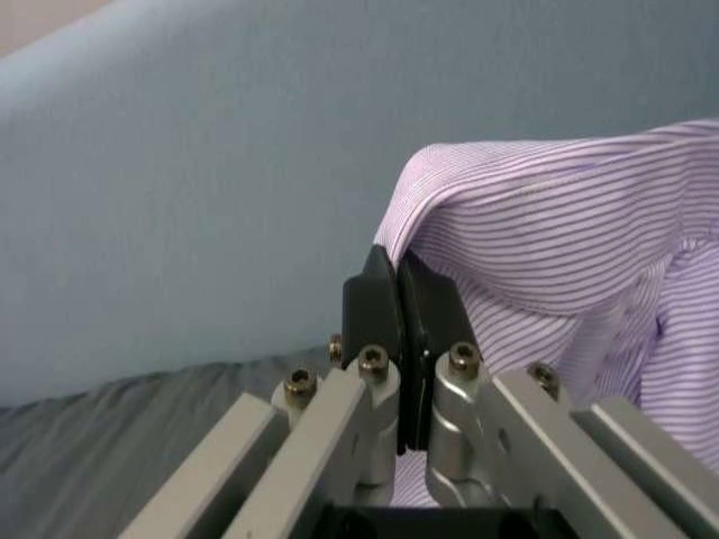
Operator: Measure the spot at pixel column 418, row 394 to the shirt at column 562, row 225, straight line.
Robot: About 6.9 centimetres.
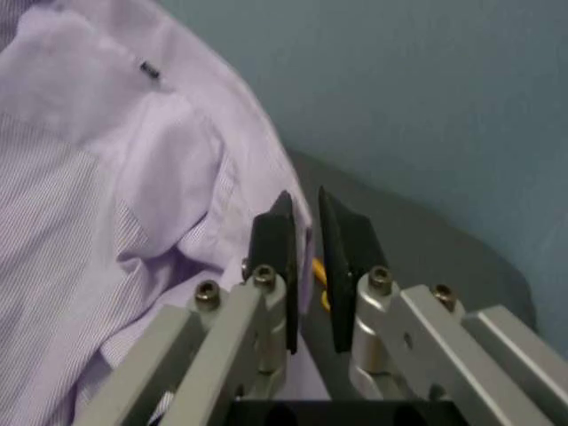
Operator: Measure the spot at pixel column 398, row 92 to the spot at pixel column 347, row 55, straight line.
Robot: About 8.2 centimetres.
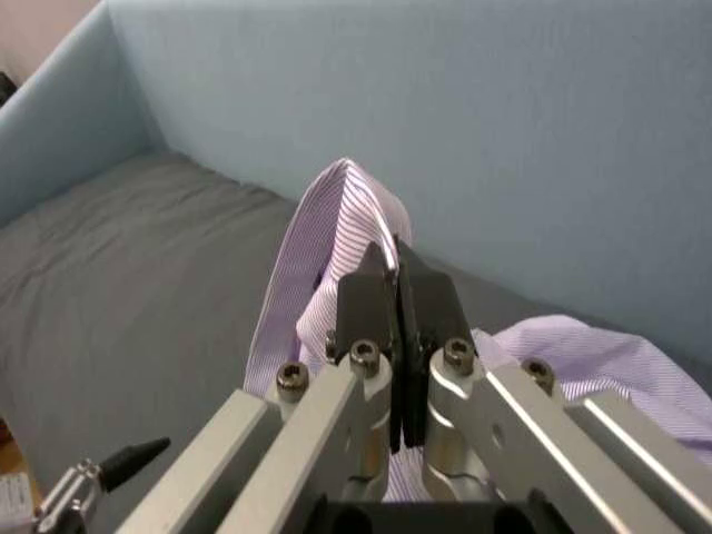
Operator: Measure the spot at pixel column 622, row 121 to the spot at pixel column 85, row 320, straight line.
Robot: About 89.8 centimetres.
